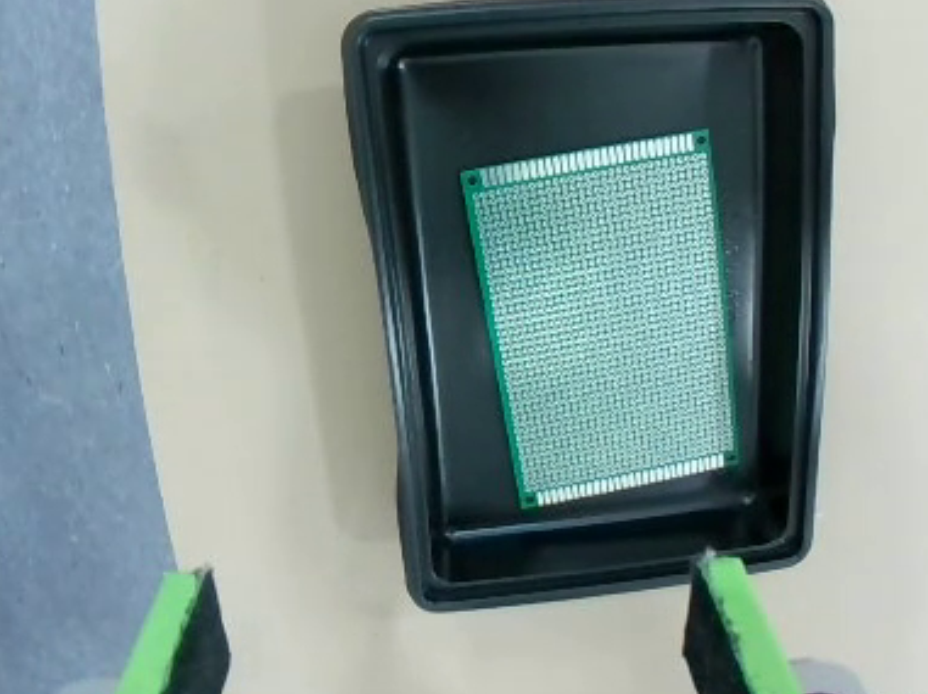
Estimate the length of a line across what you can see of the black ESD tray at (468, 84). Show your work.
True size ≈ 13.3 cm
Edges: (383, 312), (826, 272)
Size in the image = √((826 − 383)² + (312 − 272)²) = 445 px
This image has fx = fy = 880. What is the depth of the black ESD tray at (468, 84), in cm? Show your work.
Depth = focal length × true size / size in the image = 880 × 13.3 / 445 = 26.3 cm
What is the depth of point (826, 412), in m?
0.301
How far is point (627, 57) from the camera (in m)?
0.256
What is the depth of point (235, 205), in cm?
26.9
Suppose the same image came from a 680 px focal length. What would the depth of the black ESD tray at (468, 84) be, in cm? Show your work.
Depth = focal length × true size / size in the image = 680 × 13.3 / 445 = 20.3 cm
